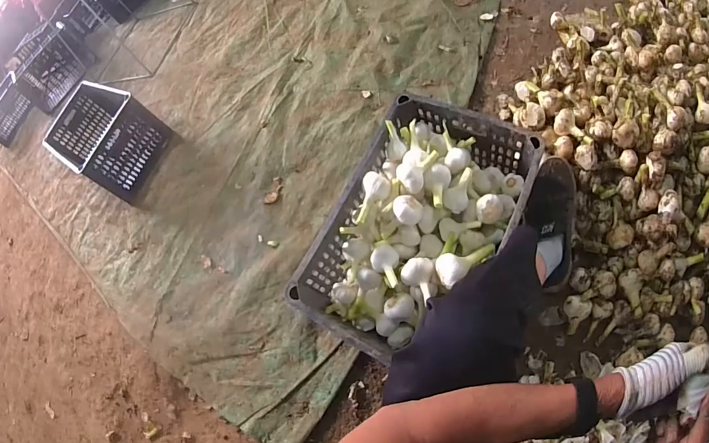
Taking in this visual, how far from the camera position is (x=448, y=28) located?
3.495 ft

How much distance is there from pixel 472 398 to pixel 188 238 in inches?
35.41

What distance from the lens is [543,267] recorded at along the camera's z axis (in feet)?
2.00

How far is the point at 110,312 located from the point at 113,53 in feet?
4.73

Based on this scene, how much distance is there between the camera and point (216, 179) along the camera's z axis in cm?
107.3

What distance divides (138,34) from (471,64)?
1.66 m

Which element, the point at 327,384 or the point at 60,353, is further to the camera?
the point at 60,353

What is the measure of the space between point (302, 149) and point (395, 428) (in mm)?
817

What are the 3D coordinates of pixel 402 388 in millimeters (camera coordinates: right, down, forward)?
(58, 179, 398)

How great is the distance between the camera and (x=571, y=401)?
31.7 cm

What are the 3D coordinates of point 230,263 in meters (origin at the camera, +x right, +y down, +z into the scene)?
(-0.305, 0.109, 0.959)

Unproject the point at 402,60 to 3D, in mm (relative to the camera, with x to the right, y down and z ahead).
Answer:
(151, -453, 1069)

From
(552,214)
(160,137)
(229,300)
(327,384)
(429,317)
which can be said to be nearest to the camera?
(429,317)

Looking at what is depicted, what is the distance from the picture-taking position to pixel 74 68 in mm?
1713

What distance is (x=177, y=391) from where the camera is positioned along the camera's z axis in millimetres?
869

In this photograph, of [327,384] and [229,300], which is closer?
[327,384]

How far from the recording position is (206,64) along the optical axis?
1.31m

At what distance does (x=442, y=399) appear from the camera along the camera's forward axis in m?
0.34

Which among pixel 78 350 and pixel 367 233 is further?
pixel 78 350

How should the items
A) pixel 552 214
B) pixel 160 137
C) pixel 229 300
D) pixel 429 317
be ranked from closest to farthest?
pixel 429 317, pixel 552 214, pixel 229 300, pixel 160 137

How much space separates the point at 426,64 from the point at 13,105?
2491 millimetres

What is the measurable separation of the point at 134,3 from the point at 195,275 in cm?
185.6

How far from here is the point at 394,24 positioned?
1.13 meters
